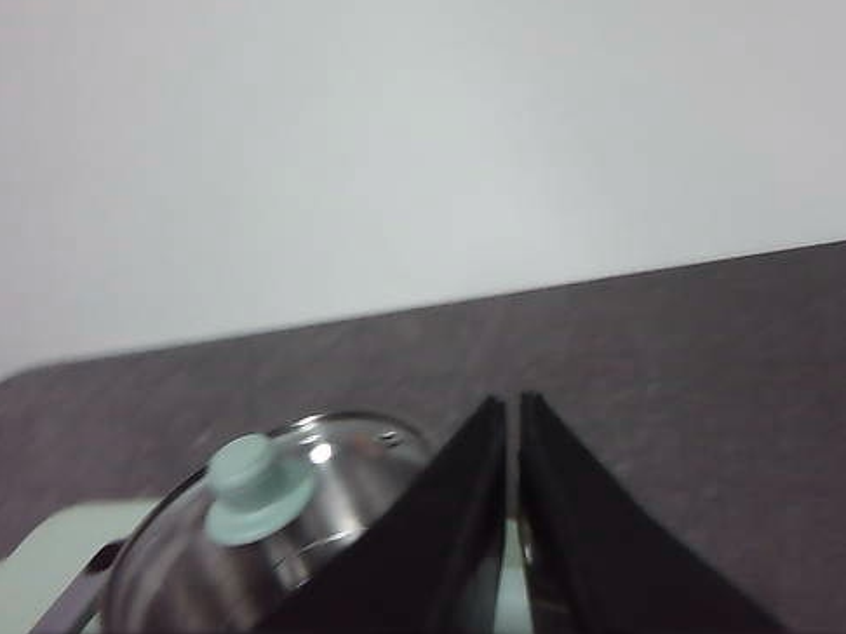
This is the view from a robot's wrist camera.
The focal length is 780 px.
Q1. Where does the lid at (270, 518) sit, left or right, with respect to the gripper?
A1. Left

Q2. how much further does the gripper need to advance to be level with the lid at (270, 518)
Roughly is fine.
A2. 16 centimeters

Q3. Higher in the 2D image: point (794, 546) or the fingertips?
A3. The fingertips

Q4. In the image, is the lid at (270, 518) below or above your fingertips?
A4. Below

